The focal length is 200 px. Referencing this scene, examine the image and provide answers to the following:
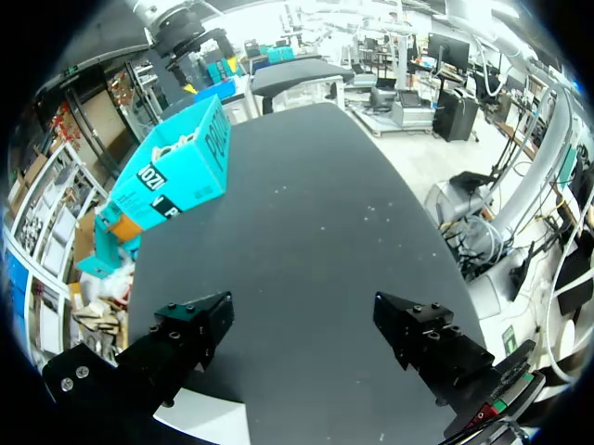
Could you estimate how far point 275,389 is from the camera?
20.2 cm

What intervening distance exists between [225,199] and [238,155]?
0.176m

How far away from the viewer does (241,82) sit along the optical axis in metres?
1.270

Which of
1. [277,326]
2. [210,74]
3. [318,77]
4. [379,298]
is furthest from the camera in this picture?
[210,74]

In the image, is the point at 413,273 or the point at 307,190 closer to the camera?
the point at 413,273

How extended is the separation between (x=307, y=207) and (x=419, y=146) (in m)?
1.829

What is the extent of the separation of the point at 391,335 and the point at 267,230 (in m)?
0.296

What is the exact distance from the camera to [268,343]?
24.3cm

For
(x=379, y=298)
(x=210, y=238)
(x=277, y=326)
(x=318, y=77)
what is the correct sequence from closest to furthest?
(x=379, y=298) → (x=277, y=326) → (x=210, y=238) → (x=318, y=77)

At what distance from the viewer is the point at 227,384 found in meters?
0.210

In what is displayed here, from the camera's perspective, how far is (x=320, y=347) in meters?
0.231

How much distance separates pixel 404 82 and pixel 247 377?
8.047 feet

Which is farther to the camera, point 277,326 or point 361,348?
point 277,326

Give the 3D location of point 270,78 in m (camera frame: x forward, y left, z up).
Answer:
(1.135, 0.240, 1.114)

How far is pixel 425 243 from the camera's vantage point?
28.5 centimetres

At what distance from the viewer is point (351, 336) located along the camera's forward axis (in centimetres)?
23.2

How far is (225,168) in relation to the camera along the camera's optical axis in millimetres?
468

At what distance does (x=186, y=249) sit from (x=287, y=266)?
0.228 metres

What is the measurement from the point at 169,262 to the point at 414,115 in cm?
216.6

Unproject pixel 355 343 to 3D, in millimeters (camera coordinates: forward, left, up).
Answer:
(225, -70, -156)

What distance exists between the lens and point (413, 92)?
1.369m

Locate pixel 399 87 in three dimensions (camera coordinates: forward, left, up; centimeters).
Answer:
(154.2, -105.7, 153.5)

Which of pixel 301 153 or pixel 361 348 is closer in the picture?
pixel 361 348
